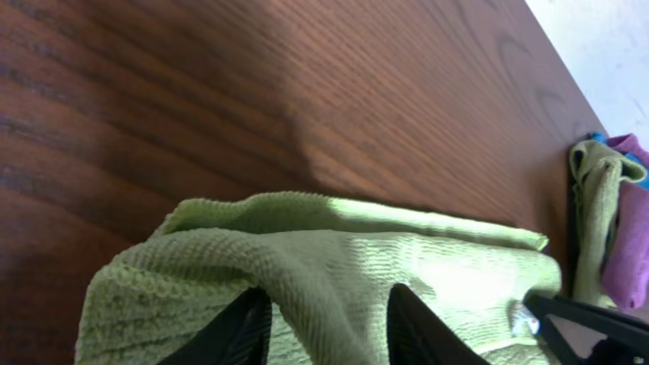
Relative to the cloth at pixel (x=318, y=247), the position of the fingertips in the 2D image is lower.
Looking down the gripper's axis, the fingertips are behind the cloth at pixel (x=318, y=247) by 3.3 centimeters.
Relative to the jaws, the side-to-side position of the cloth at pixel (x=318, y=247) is 0.2 centimeters to the left.
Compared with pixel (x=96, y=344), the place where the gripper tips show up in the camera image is higher.
